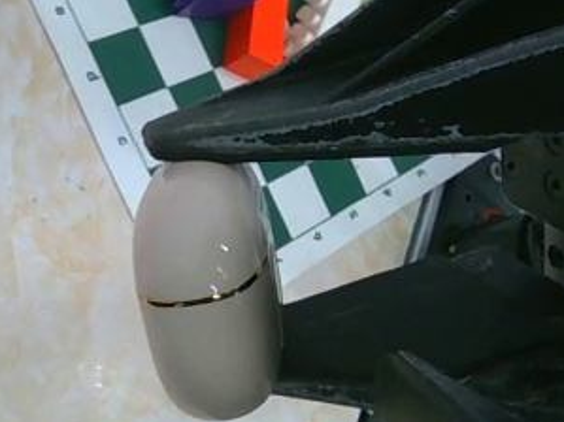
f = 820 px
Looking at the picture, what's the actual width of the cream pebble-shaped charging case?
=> I'd put it at 23 millimetres.
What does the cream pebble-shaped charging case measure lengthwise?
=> 45 millimetres end to end.
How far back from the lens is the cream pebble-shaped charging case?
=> Approximately 131 millimetres.
